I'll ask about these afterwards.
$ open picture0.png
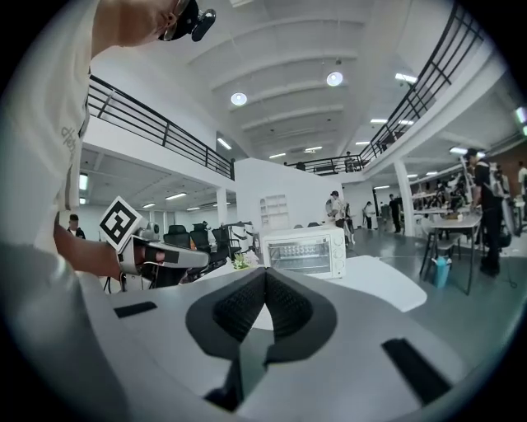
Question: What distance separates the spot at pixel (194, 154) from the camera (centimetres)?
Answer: 315 cm

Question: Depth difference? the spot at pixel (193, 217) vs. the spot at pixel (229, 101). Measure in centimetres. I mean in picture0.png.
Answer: 294 cm

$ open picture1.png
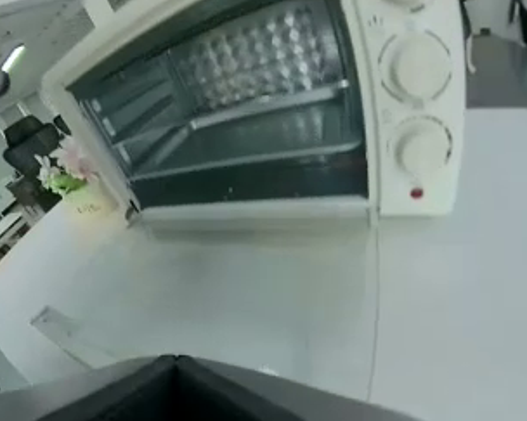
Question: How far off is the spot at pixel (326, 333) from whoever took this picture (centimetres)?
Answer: 20 cm

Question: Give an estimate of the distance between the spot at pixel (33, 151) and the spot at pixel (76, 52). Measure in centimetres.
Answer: 212 cm

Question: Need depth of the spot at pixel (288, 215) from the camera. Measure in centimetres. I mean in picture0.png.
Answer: 426 cm

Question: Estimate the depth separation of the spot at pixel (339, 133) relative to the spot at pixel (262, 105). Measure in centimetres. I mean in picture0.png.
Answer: 117 cm

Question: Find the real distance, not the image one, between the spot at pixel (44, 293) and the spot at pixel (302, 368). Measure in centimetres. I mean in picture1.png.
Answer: 40 cm

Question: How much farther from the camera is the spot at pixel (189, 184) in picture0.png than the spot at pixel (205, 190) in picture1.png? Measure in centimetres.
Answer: 363 cm

